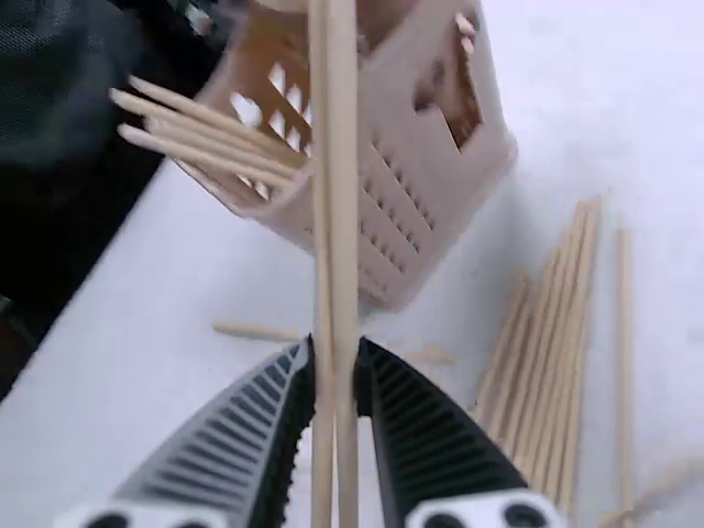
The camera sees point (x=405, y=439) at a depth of 9.5 centimeters.
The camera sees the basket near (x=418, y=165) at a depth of 25.0 centimeters.
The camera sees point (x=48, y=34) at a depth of 52.7 centimeters.
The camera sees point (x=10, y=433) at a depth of 45.3 centimeters.
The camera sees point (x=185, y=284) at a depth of 41.5 centimeters.
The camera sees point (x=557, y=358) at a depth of 28.1 centimeters.
